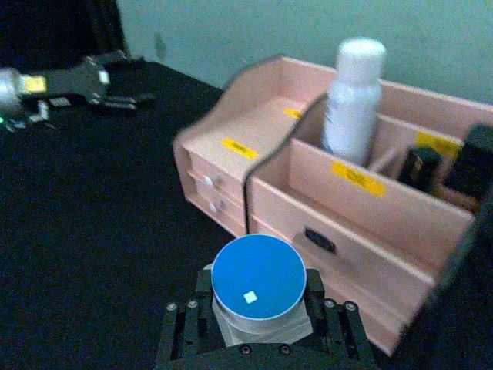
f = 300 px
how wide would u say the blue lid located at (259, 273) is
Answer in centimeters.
Just about 4.5 centimeters.
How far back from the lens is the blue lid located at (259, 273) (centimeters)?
I'd estimate 14.9 centimeters.
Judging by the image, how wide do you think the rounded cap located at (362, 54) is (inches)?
Somewhere near 1.4 inches.
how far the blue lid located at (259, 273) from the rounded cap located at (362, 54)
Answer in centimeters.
Looks like 18.2 centimeters.
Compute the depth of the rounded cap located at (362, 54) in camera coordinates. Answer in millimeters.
Its depth is about 228 millimeters.
